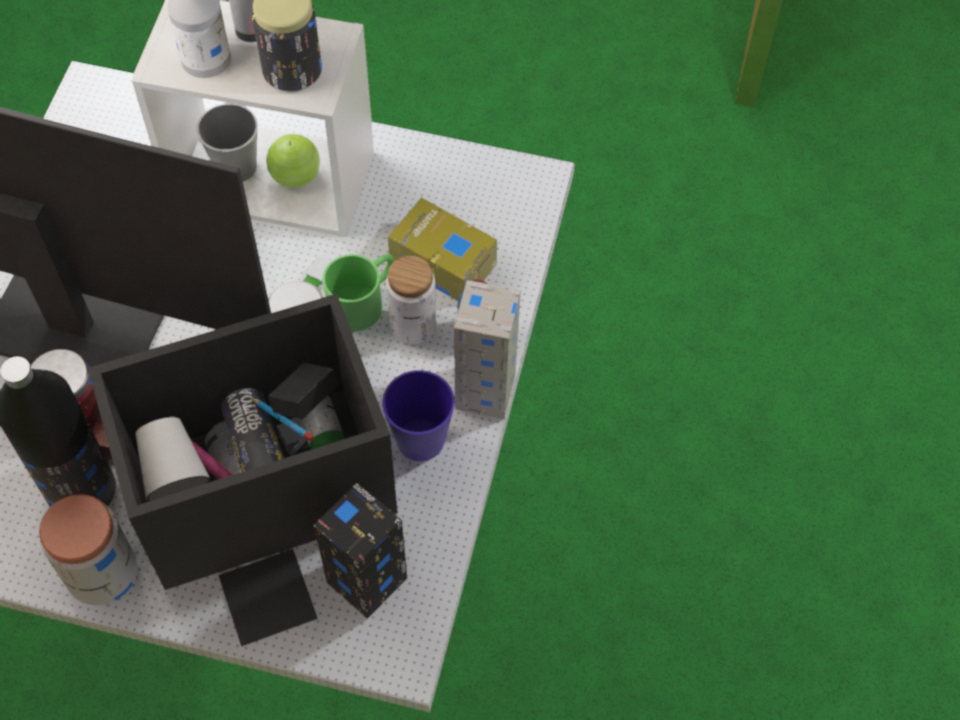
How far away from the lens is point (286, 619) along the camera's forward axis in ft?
5.760

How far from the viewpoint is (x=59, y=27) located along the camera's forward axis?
3363 mm

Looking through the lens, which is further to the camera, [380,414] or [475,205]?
[475,205]

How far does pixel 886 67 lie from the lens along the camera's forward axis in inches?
131.01

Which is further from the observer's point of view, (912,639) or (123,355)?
(912,639)

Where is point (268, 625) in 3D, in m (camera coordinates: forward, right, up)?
(1.752, -0.255, -0.320)

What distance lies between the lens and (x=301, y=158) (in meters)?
2.009

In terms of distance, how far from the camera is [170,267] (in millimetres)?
1759

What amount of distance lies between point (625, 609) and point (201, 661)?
0.777 metres

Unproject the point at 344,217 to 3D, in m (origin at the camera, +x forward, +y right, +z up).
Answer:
(1.992, -0.185, 0.195)

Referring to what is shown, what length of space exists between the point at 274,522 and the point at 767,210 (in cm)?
172.5

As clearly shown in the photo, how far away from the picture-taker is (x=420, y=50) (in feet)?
10.956

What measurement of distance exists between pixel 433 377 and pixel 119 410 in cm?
38.3

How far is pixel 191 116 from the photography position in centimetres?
205.1

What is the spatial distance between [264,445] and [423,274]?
0.308 meters

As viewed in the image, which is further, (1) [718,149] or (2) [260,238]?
(1) [718,149]

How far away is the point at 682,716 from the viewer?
8.475 ft
